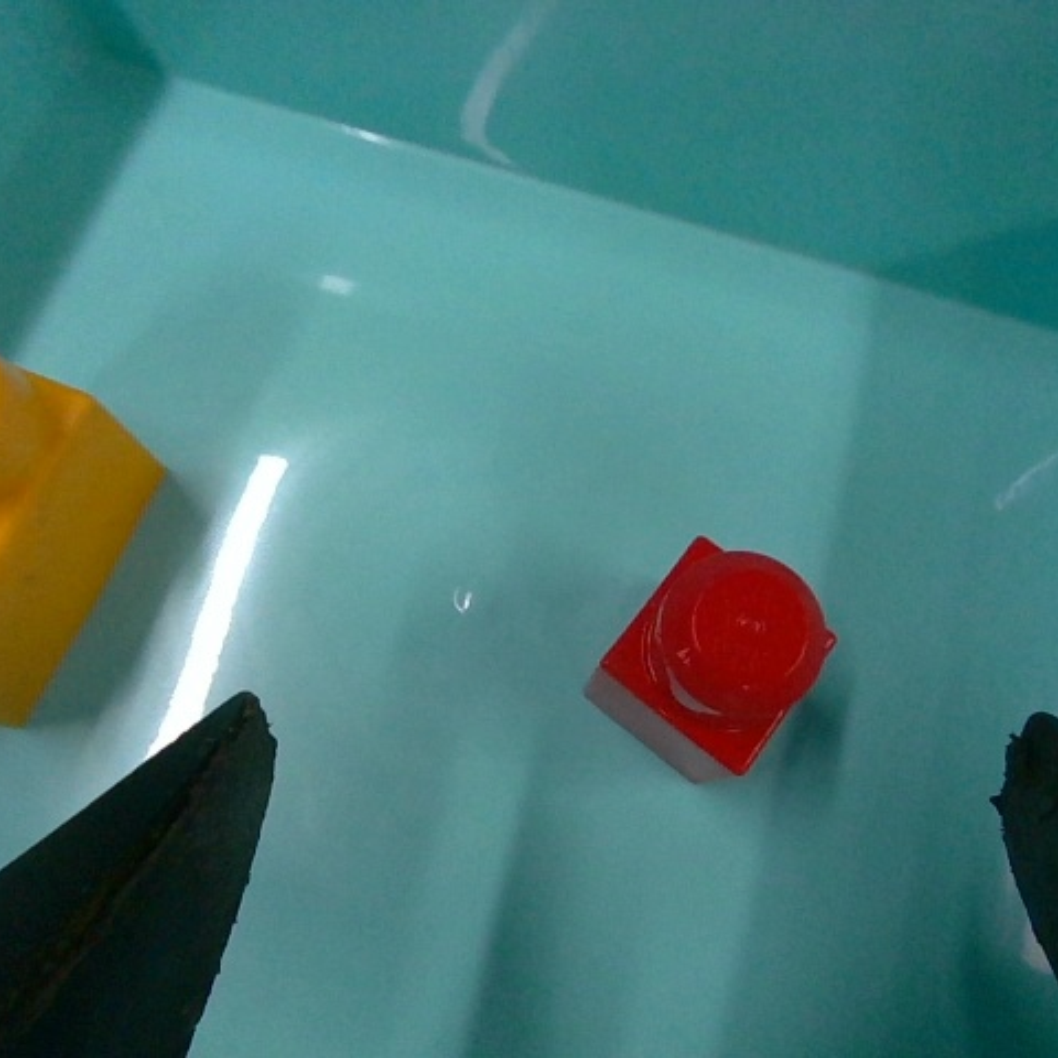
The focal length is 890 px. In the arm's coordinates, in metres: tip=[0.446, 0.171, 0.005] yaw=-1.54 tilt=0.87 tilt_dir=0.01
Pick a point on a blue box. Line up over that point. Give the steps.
Blue box: pixel (605, 133)
Going straight down, the gripper lands at: (588, 799)
Gap right in the image ~ 0.001 m
Gap up in the image ~ 0.139 m
Image right, in the arm's axes = (cos(yaw), sin(yaw)) = (cos(-1.54), sin(-1.54)) = (0.031, -1.000)
Image up, in the arm's axes = (-sin(yaw), cos(yaw)) = (1.000, 0.031)
Move = gap right * image right + gap up * image up = 0.001 * (0.031, -1.000) + 0.139 * (1.000, 0.031) = (0.139, 0.003) m
New position = tip + move = (0.446, 0.171) + (0.139, 0.003) = (0.585, 0.174) m
Distance to move = sqrt(0.139**2 + 0.003**2) = 0.139 m
Lined up before the move (within 0.02 m)? 0.139 >= 0.02, so no
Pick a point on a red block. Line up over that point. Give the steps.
Red block: pixel (715, 653)
Going straight down, the gripper lands at: (588, 799)
Gap right in the image ~ 0.015 m
Gap up in the image ~ 0.017 m
Image right, in the arm's axes = (cos(yaw), sin(yaw)) = (cos(-1.54), sin(-1.54)) = (0.031, -1.000)
Image up, in the arm's axes = (-sin(yaw), cos(yaw)) = (1.000, 0.031)
Move = gap right * image right + gap up * image up = 0.015 * (0.031, -1.000) + 0.017 * (1.000, 0.031) = (0.017, -0.014) m
New position = tip + move = (0.446, 0.171) + (0.017, -0.014) = (0.463, 0.157) m
Distance to move = sqrt(0.017**2 + (-0.014)**2) = 0.022 m
Lined up before the move (within 0.02 m)? 0.022 >= 0.02, so no
